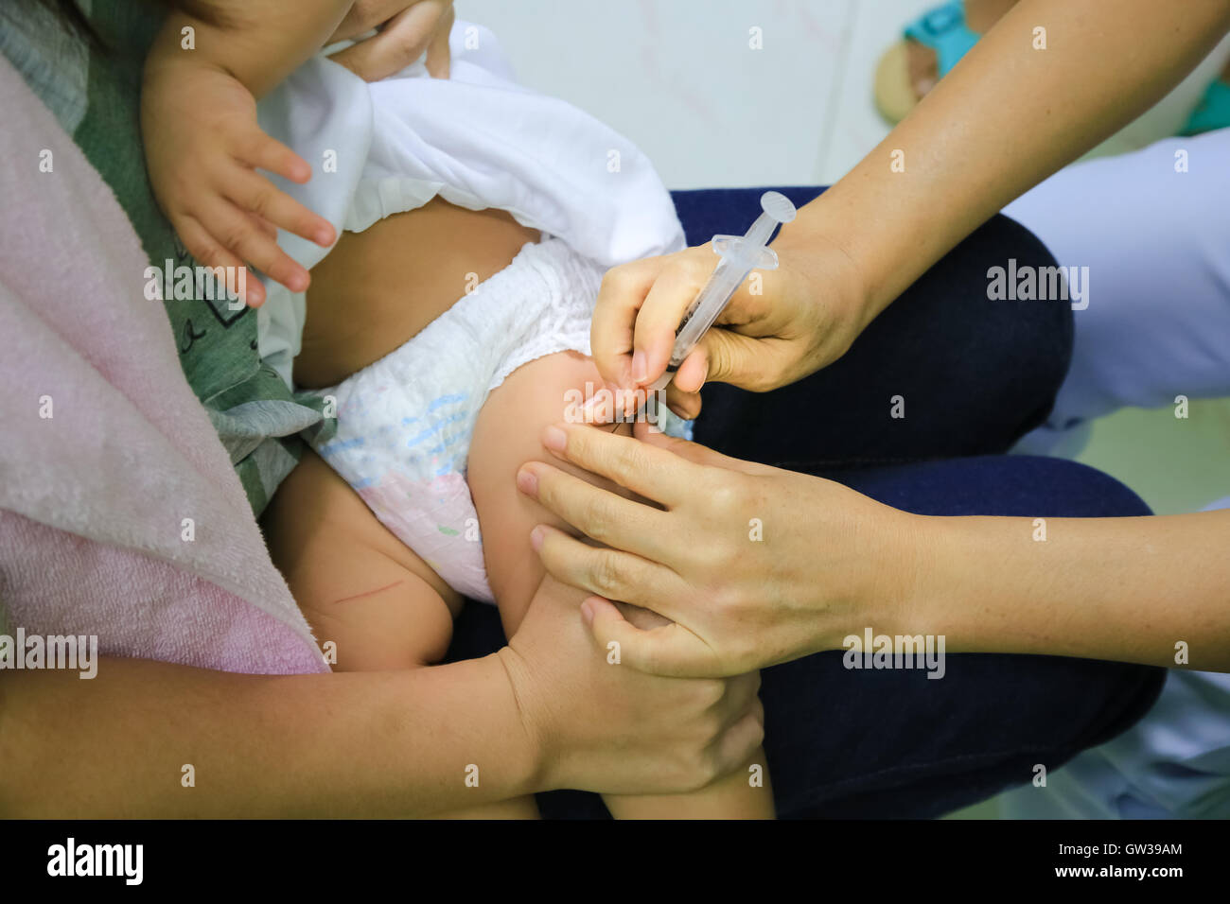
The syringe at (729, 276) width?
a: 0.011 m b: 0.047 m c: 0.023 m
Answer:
a
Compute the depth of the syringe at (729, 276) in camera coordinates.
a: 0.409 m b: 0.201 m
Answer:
a
